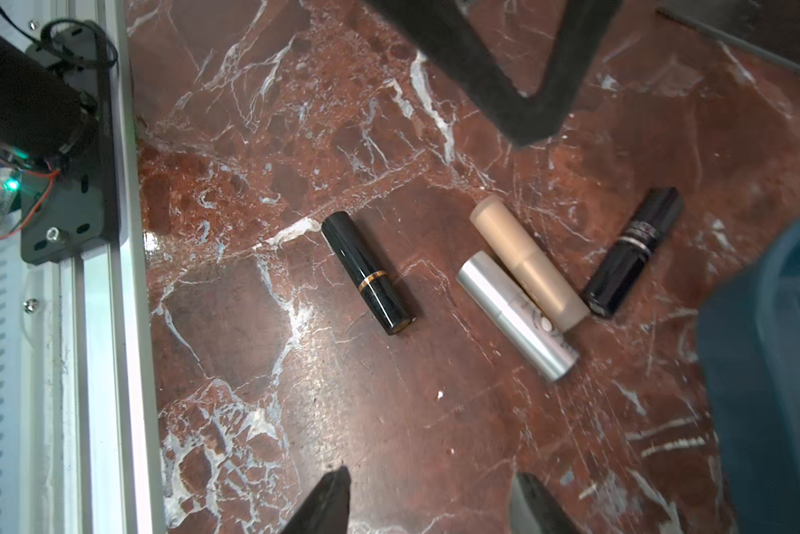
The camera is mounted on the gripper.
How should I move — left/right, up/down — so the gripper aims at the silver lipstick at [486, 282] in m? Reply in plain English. To face the silver lipstick head-on, the hand should translate 0.032 metres to the right and 0.006 metres up.
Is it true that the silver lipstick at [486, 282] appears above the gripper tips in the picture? Yep.
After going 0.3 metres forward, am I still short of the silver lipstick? Nope
